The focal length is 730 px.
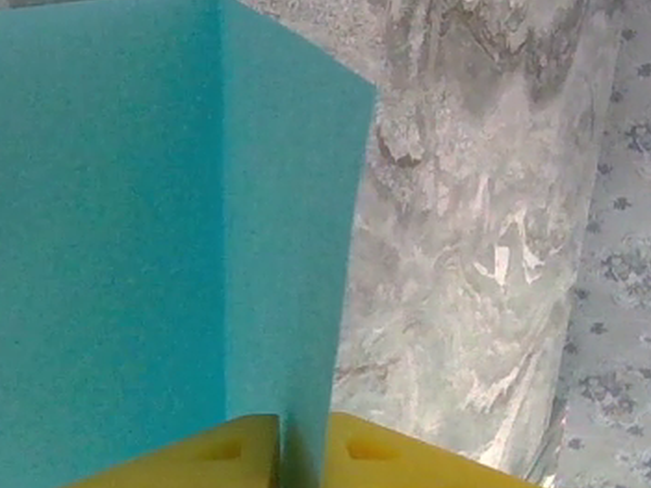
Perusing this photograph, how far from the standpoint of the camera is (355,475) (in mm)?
75

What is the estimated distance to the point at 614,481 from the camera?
2.321ft

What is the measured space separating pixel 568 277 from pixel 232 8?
0.486 metres

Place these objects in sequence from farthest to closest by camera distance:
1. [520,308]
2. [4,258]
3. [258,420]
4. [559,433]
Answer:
[559,433] → [520,308] → [4,258] → [258,420]

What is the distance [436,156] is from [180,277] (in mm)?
154

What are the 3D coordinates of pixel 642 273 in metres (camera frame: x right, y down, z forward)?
(0.275, 0.025, 0.652)

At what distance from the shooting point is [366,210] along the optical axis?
23.0cm

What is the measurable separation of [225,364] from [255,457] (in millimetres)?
76

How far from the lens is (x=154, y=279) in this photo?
5.32 inches

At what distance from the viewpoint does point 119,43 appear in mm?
117

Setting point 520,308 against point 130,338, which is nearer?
point 130,338

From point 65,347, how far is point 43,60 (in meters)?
0.048

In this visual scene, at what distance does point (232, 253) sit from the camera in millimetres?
143

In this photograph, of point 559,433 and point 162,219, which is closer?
point 162,219

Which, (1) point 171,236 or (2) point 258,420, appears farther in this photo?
(1) point 171,236

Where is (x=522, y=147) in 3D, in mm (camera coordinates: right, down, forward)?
(99, -49, 371)

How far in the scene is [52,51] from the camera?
10.8 cm

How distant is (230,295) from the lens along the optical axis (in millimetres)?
147

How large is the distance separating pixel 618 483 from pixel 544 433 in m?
0.137

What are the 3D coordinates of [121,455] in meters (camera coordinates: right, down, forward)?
(-0.039, 0.040, 0.141)

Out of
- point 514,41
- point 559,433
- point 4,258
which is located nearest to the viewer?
point 4,258

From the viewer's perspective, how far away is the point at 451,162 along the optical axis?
0.939 ft

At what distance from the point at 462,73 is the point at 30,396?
207 mm
